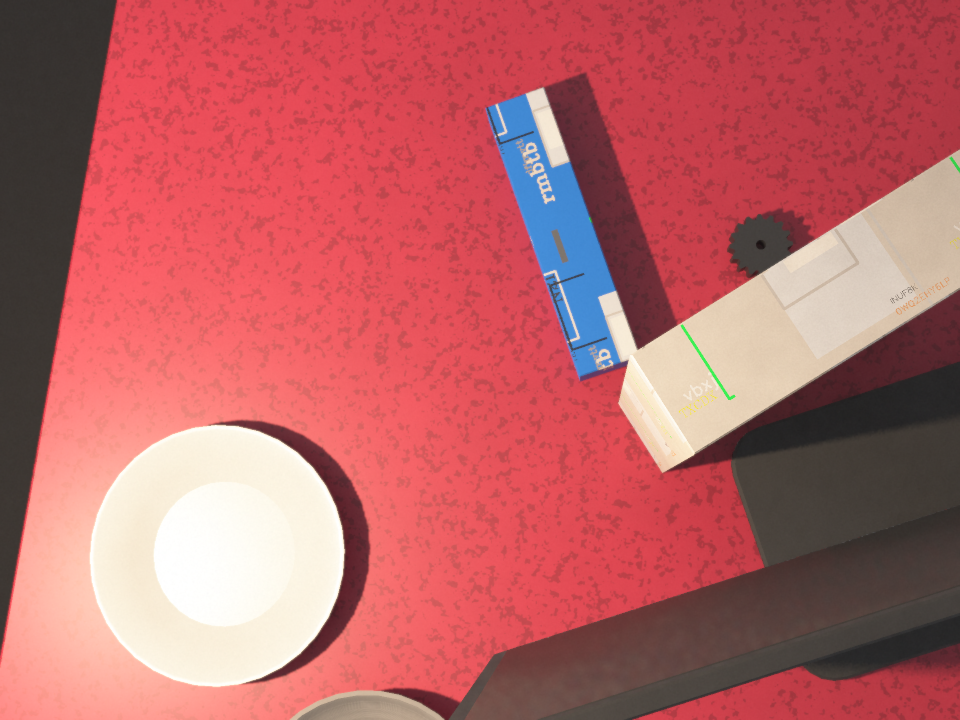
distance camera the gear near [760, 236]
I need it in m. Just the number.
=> 0.903
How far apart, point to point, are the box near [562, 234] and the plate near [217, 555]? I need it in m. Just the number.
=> 0.316
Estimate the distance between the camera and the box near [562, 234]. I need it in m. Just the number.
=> 0.894
